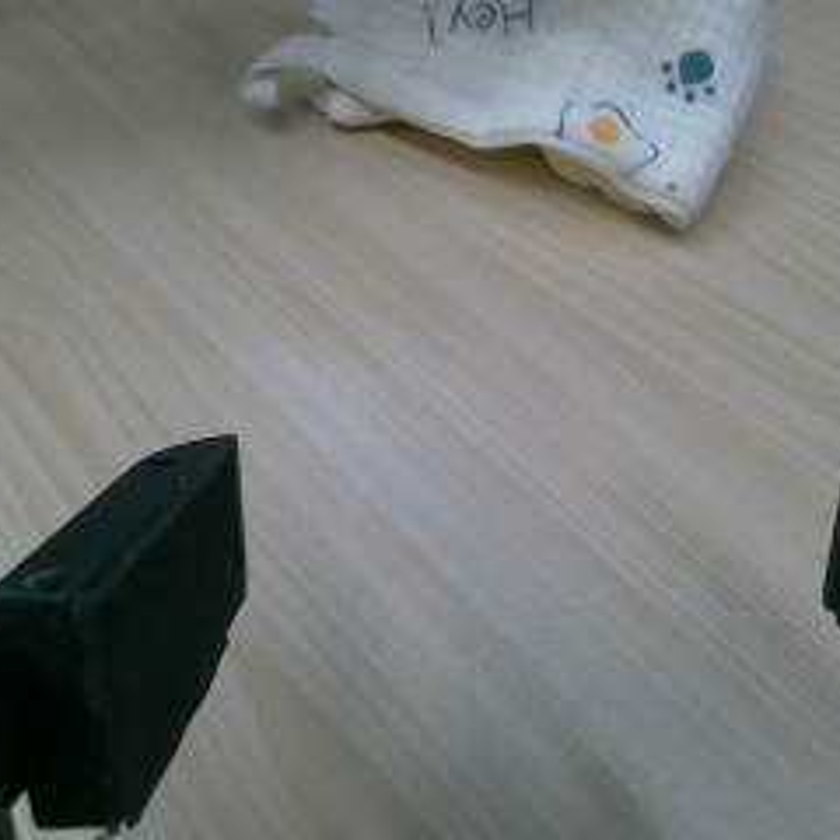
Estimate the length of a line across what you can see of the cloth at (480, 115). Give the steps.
Physical span ~ 13.1 cm
Endpoints: (323, 115), (747, 115)
Apparent span = 747 - 323 = 424 px
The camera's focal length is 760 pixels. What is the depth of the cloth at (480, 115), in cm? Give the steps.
Depth = focal length * physical span / apparent span = 760 * 13.1 / 424 = 23.5 cm
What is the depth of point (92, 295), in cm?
18.8
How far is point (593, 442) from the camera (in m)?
0.175
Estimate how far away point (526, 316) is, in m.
0.199
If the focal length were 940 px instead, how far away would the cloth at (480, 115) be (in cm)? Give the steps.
Depth = focal length * physical span / apparent span = 940 * 13.1 / 424 = 29.0 cm
